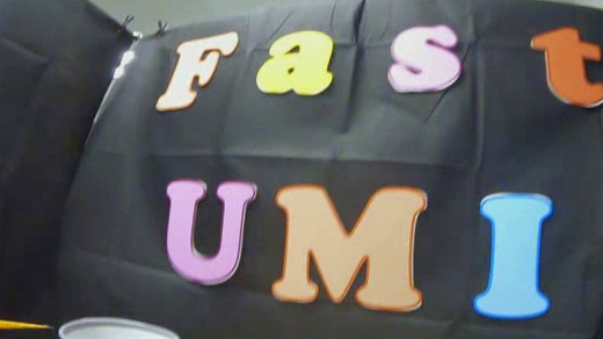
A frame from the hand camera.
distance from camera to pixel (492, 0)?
65.9 cm
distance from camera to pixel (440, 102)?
59.9 cm
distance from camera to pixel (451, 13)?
66.7 cm
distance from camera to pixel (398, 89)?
64.0 cm
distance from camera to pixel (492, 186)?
50.7 cm
